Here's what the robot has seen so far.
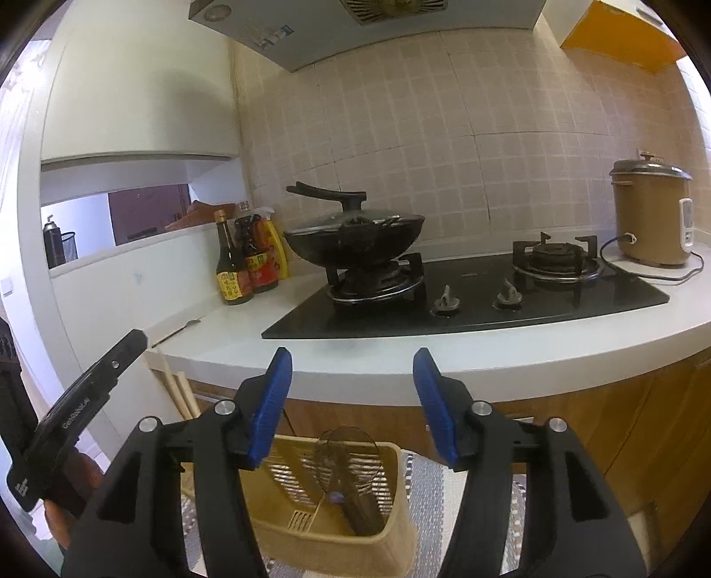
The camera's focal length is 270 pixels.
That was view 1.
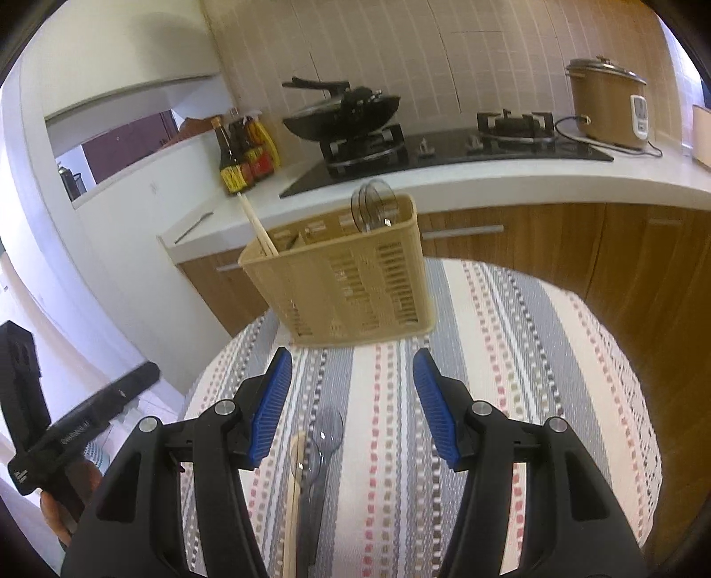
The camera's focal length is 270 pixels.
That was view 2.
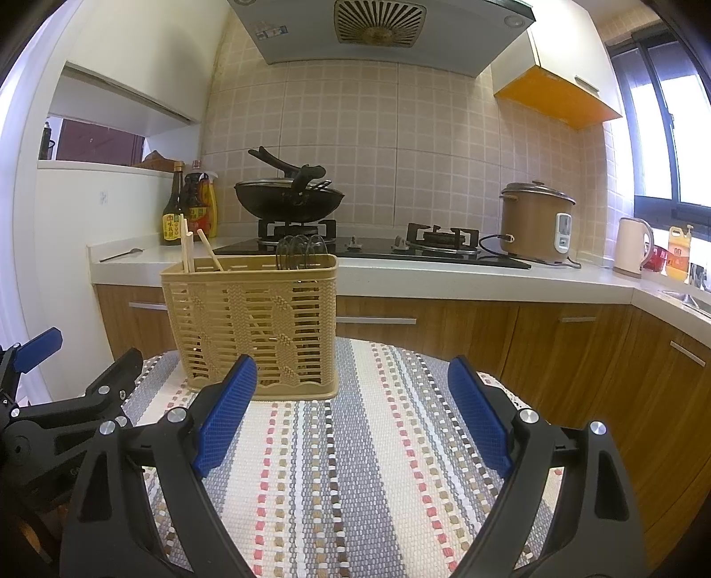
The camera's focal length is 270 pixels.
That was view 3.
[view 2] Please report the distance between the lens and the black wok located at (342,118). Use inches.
Roughly 19.8 in

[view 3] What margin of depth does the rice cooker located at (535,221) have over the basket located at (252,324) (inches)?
Roughly 17.2 in

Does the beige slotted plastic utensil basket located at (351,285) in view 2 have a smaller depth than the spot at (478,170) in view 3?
Yep

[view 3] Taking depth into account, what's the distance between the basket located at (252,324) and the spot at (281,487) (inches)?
Roughly 5.9 in

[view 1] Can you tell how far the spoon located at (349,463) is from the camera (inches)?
Roughly 6.2 in

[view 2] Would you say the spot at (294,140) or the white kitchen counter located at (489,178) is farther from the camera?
The spot at (294,140)

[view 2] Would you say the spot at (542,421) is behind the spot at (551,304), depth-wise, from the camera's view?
Nope

